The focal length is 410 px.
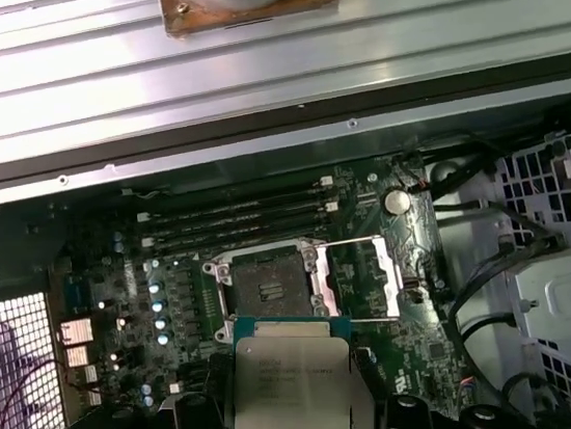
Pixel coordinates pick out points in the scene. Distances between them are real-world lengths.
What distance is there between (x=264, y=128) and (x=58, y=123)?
260mm

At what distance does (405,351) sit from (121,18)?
1.244ft

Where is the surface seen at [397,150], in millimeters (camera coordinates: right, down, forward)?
(90, -52, 338)

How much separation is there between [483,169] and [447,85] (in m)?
0.196

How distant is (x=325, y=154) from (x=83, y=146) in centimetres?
16.5

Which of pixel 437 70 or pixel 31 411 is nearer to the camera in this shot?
pixel 31 411

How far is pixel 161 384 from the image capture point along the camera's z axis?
0.326 m

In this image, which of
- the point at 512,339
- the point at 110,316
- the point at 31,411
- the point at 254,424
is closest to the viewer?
the point at 254,424

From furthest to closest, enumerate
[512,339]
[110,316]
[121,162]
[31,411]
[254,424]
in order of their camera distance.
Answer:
[512,339] → [110,316] → [31,411] → [121,162] → [254,424]

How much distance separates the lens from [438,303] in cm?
33.7

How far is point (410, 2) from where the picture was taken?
0.371 meters

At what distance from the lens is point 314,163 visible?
12.96 inches

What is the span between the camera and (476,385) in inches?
13.12

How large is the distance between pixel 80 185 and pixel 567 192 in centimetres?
29.5

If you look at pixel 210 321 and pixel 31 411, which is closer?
pixel 31 411

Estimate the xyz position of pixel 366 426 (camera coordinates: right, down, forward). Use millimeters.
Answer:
(24, 63, 124)

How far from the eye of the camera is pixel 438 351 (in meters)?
0.336

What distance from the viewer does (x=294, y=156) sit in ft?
0.923

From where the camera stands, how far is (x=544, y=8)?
1.221 feet

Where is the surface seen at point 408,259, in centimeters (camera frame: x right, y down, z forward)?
(9.9, 3.6, 33.9)

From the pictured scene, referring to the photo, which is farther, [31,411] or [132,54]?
[132,54]

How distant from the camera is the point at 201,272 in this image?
0.333 meters

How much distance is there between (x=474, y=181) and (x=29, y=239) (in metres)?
0.345
